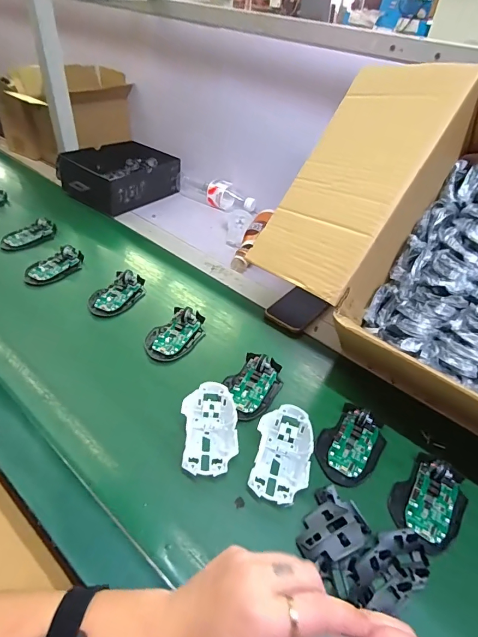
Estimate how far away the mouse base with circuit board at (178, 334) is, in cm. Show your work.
Edges: (151, 359), (199, 312)
Physical size ≈ 10.9 cm
Apparent size = √((199 − 151)² + (359 − 312)²) = 67 px
Focal length ≈ 380 px
Distance from the camera = focal length × physical size ÷ apparent size = 380 × 10.9 ÷ 67 = 61.8 cm
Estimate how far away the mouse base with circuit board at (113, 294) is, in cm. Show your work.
Edges: (94, 315), (139, 275)
Physical size ≈ 10.9 cm
Apparent size = √((139 − 94)² + (315 − 275)²) = 60 px
Distance from the camera = focal length × physical size ÷ apparent size = 380 × 10.9 ÷ 60 = 69.0 cm
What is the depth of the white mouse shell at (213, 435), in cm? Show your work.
Edges: (209, 381), (210, 477)
Physical size ≈ 12.2 cm
Apparent size = √((210 − 209)² + (477 − 381)²) = 96 px
Distance from the camera = focal length × physical size ÷ apparent size = 380 × 12.2 ÷ 96 = 48.3 cm
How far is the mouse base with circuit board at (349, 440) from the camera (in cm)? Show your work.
Edges: (375, 418), (325, 475)
Physical size ≈ 9.8 cm
Apparent size = √((375 − 325)² + (475 − 418)²) = 76 px
Distance from the camera = focal length × physical size ÷ apparent size = 380 × 9.8 ÷ 76 = 49.0 cm
